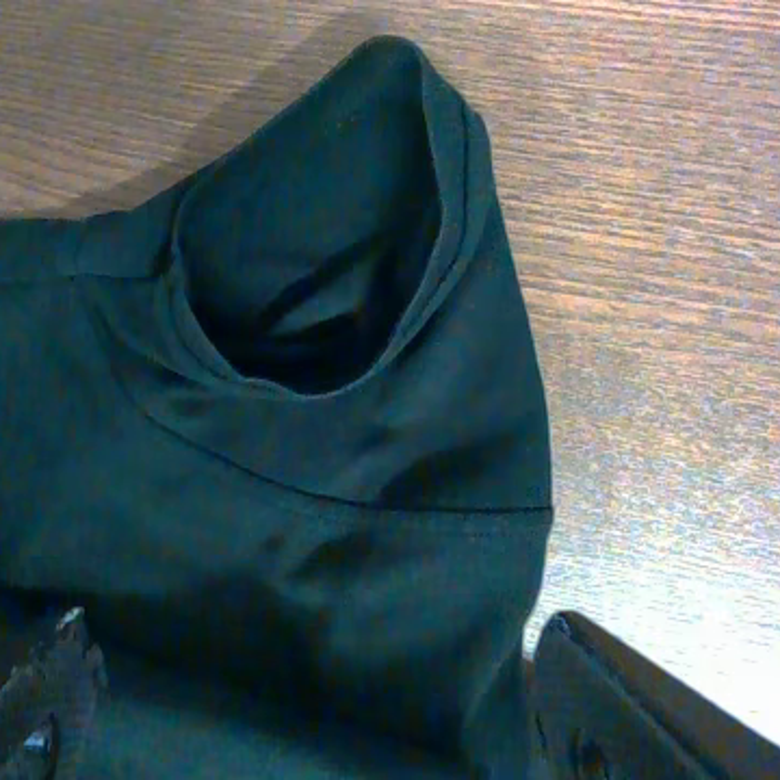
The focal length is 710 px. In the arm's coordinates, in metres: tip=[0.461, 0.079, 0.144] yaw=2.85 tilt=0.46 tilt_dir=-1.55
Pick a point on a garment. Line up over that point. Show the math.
Garment: at (167, 412)
Spot straight below the gripper: (380, 493)
Gap right in the image: about -0.076 m
Gap up in the image: about 0.027 m
Image right, in the arm's axes = (cos(yaw), sin(yaw)) = (cos(2.85), sin(2.85)) = (-0.958, 0.287)
Image up, in the arm's axes = (-sin(yaw), cos(yaw)) = (-0.287, -0.958)
Move = gap right * image right + gap up * image up = -0.076 * (-0.958, 0.287) + 0.027 * (-0.287, -0.958) = (0.065, -0.048) m
Goal = tip + move = (0.461, 0.079) + (0.065, -0.048) = (0.526, 0.031) m
Length of the move = sqrt(0.065^2 + (-0.048)^2) = 0.081 m
Lined up before the move (within 0.02 m)? 0.081 >= 0.02, so no
